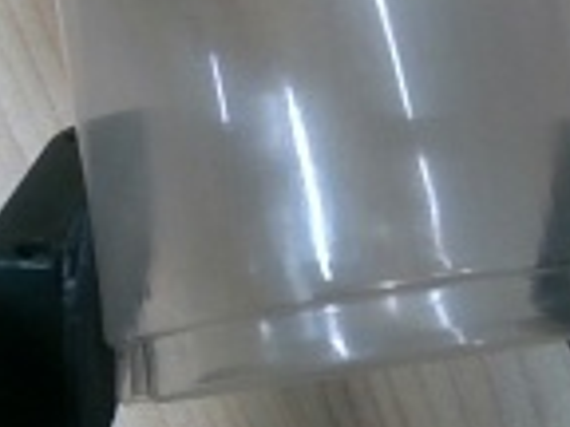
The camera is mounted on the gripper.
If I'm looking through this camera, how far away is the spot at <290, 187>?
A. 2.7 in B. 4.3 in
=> A
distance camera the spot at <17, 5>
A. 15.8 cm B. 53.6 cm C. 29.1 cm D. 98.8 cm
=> A
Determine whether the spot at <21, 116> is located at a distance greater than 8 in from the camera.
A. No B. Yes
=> A
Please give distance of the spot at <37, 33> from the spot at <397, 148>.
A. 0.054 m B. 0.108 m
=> B
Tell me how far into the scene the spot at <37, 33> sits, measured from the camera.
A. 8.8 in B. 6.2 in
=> B
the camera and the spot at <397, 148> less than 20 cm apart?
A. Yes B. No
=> A
